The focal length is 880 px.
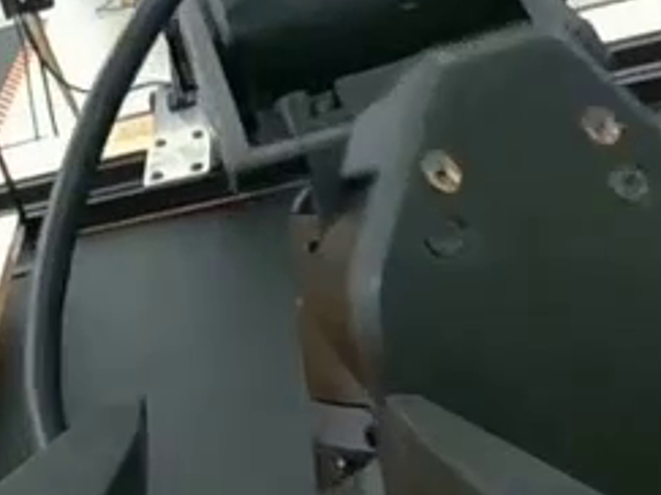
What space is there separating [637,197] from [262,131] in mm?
85

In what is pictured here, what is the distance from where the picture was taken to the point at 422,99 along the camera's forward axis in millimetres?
138

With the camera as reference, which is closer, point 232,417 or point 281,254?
point 232,417

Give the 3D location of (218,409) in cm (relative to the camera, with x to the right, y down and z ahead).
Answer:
(-6.0, 8.5, 45.7)

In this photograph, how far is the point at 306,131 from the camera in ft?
0.631

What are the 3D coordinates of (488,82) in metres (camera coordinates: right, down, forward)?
(0.023, -0.025, 0.139)

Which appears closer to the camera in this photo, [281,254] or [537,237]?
[537,237]

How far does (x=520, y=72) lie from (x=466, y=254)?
0.030 m

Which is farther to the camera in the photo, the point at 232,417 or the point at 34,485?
the point at 232,417

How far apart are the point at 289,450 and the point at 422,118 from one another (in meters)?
0.314

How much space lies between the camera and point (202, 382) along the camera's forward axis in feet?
1.567

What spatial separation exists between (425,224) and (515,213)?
14mm

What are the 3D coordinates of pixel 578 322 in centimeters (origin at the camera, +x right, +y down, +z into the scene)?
(3.5, 1.1, 13.6)

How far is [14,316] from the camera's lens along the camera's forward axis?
0.555 metres

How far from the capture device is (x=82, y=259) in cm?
60.3

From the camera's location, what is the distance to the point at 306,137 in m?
0.190

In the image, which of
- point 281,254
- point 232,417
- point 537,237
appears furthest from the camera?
point 281,254

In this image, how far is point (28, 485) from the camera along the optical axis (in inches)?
2.92

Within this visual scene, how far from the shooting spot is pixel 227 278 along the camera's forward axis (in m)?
0.553

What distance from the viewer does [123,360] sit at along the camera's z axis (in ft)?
1.656

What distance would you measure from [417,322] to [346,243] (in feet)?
0.057

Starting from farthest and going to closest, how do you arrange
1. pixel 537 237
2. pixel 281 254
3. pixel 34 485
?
pixel 281 254, pixel 537 237, pixel 34 485

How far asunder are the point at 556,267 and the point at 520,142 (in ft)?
0.063
